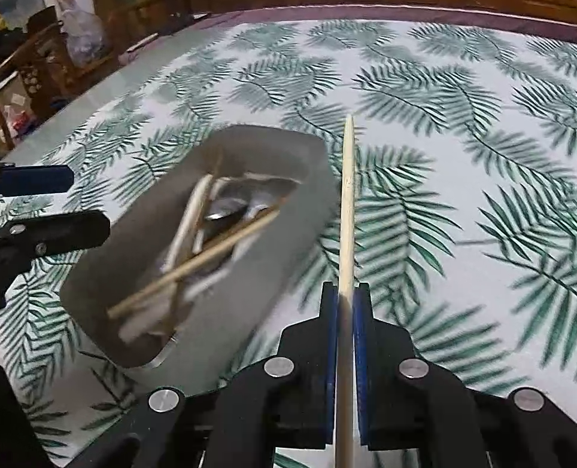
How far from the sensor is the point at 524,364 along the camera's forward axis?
0.542 ft

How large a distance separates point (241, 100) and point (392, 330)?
44.5 cm

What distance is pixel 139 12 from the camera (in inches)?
61.01

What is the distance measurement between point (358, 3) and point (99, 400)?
1.466 metres

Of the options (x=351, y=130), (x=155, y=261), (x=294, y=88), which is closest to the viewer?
(x=351, y=130)

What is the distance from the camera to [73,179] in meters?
0.223

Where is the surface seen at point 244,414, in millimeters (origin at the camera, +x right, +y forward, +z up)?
(-10, 68, -36)

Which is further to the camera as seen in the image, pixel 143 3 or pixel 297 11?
pixel 143 3

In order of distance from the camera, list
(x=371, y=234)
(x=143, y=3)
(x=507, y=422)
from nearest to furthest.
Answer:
(x=507, y=422) → (x=371, y=234) → (x=143, y=3)

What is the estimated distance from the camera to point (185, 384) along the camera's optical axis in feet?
0.627

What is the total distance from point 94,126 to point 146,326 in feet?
1.719

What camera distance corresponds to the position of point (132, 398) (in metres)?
0.214

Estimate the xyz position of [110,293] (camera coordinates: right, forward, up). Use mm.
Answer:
(-141, 263, -48)

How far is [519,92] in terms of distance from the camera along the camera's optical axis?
0.345m

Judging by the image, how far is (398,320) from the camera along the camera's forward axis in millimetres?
210

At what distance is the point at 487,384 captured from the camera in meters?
0.166

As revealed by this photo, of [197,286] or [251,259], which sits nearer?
[251,259]

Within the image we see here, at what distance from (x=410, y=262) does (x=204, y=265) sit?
0.462ft

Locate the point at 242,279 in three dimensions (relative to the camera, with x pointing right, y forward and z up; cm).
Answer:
(-2.7, 20.7, -2.6)

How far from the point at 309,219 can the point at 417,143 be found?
0.479 feet

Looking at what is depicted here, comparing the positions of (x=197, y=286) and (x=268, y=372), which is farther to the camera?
(x=197, y=286)

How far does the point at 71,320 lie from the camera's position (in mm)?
277

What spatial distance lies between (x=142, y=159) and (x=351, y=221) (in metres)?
0.365
